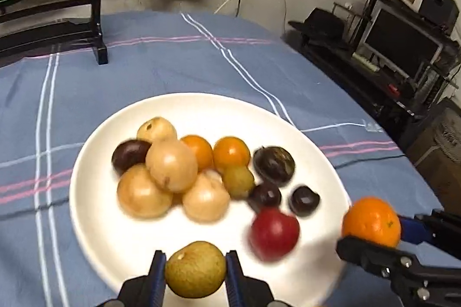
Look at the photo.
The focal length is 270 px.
### in the frame, does the blue cloth @ x=24, y=116 sit left or right of the olive-yellow round fruit @ x=142, y=198?
Left

### Seen in the photo, is the blue cloth @ x=24, y=116 positioned left or right of the white oval ceramic plate @ x=118, y=243?
Left

### Which direction in the image, down or up, should the white oval ceramic plate @ x=118, y=243 be moved toward the blue cloth @ x=24, y=116?
Up

### To land on the blue cloth @ x=24, y=116, should the olive-yellow round fruit @ x=142, y=198 move up or down on screen?
Up

